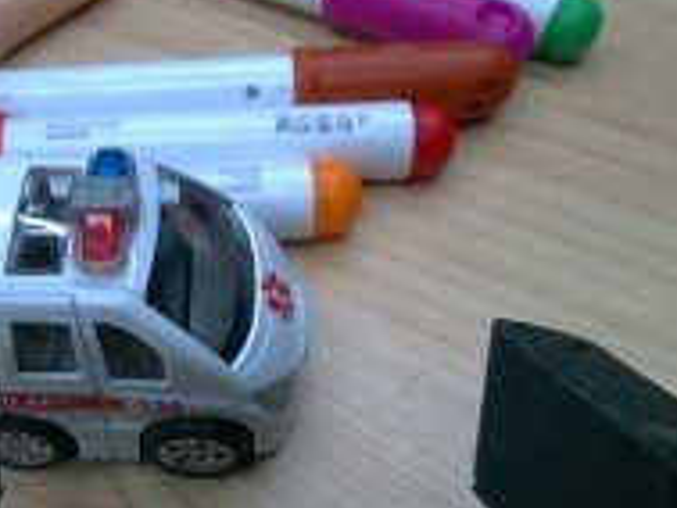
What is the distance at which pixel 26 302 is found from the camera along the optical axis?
0.102 meters

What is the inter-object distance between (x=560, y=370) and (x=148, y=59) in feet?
0.458

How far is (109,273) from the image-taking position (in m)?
0.106

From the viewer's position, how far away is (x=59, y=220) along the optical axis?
0.364ft

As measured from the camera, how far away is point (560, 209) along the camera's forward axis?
170 mm

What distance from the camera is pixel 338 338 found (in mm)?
144

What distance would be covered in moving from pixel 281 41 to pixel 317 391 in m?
0.099

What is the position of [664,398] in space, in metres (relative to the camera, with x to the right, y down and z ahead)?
(0.030, 0.014, 0.080)

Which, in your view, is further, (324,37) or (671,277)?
(324,37)

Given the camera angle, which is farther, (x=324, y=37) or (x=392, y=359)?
(x=324, y=37)

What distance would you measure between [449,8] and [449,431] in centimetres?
9.6

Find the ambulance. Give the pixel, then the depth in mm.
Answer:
[116,320], 104 mm

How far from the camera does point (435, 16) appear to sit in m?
0.183

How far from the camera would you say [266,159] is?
0.151 m

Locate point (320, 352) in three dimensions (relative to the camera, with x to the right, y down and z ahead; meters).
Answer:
(-0.004, 0.018, 0.141)

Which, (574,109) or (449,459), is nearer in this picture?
(449,459)

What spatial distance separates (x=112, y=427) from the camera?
11.5 cm

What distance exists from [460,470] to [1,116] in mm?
109
